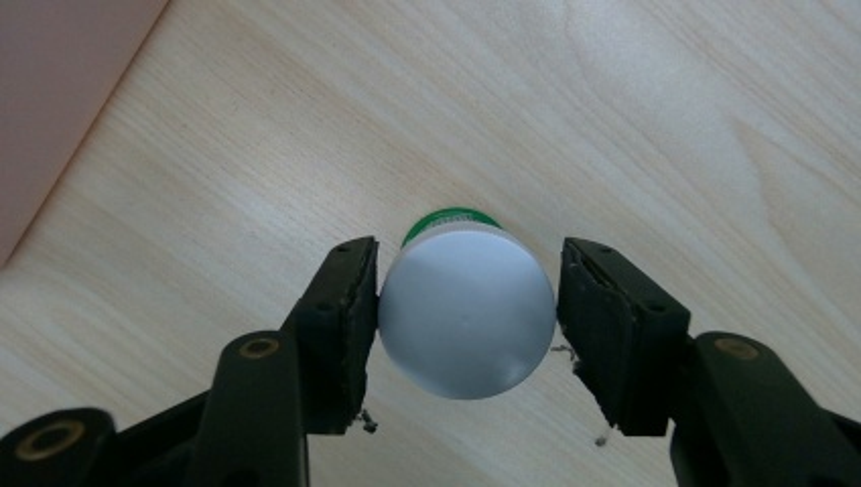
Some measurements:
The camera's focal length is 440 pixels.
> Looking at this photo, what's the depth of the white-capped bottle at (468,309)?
8.3cm from the camera.
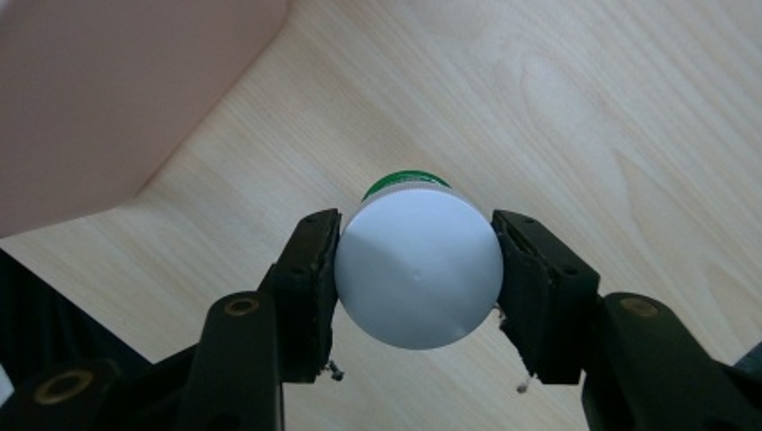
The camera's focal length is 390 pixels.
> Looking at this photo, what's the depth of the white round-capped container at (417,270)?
8.2cm from the camera.
